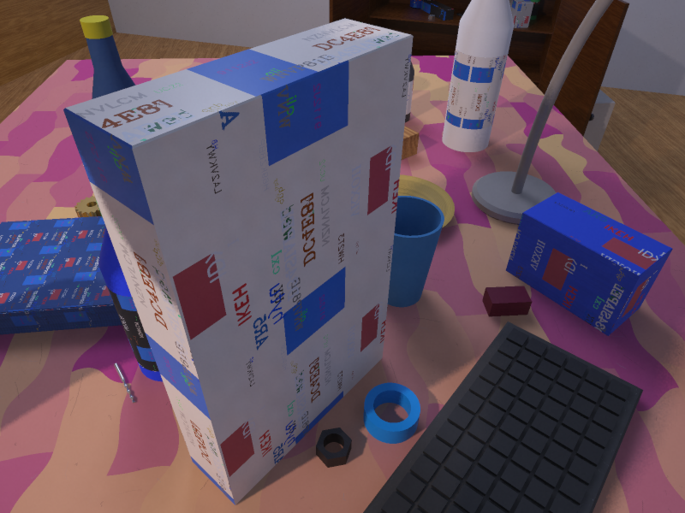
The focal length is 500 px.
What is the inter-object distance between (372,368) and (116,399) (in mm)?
234

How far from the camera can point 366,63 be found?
27.2 centimetres

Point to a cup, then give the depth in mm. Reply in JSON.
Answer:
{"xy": [413, 248], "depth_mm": 476}

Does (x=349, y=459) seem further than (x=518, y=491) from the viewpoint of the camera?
Yes

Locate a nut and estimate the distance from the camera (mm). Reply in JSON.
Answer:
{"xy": [330, 438], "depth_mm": 415}

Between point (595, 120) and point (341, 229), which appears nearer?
point (341, 229)

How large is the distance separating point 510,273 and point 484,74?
0.32m

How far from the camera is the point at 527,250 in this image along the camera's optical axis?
54.9 centimetres

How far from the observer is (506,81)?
1.04 meters

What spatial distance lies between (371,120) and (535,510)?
299 mm

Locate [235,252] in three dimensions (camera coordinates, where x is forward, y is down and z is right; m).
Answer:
(0.256, -0.002, -0.055)

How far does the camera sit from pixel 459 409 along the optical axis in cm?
42.6

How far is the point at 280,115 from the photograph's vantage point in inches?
9.40

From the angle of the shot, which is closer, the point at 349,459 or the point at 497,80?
the point at 349,459

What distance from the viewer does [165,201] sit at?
209 millimetres

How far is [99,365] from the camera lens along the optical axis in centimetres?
47.8

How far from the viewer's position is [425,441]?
0.41 metres

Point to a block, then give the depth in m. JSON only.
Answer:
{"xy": [506, 301], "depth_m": 0.522}

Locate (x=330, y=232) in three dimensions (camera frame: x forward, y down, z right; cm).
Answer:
(31.8, -1.5, -0.7)

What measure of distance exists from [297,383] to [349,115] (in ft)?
0.65
